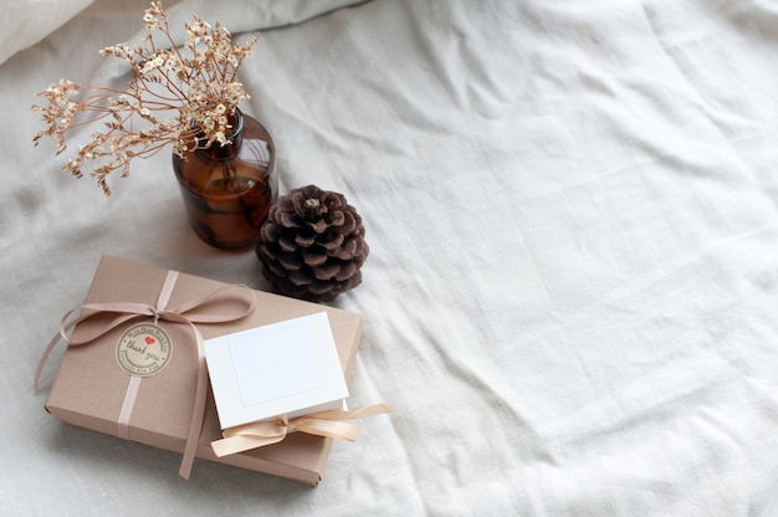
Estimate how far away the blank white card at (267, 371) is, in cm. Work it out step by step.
Endpoints: (210, 386), (339, 358)
Actual size ≈ 12.9 cm
Size in pixels = √((339 - 210)² + (386 - 358)²) = 132 px
Focal length ≈ 850 px
Distance from the camera = focal length × actual size / size in pixels = 850 × 12.9 / 132 = 83.1 cm
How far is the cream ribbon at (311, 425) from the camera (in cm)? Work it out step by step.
Endpoints: (222, 433), (388, 413)
Actual size ≈ 16.1 cm
Size in pixels = √((388 - 222)² + (433 - 413)²) = 167 px
Distance from the camera = focal length × actual size / size in pixels = 850 × 16.1 / 167 = 81.9 cm
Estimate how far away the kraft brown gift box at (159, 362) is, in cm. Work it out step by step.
Endpoints: (36, 371), (332, 441)
Actual size ≈ 30.4 cm
Size in pixels = √((332 - 36)² + (441 - 371)²) = 304 px
Distance from the camera = focal length × actual size / size in pixels = 850 × 30.4 / 304 = 85.0 cm
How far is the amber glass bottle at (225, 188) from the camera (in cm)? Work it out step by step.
Endpoints: (238, 109), (238, 251)
Actual size ≈ 14.8 cm
Size in pixels = 251 - 109 = 142 px
Distance from the camera = focal length × actual size / size in pixels = 850 × 14.8 / 142 = 88.6 cm
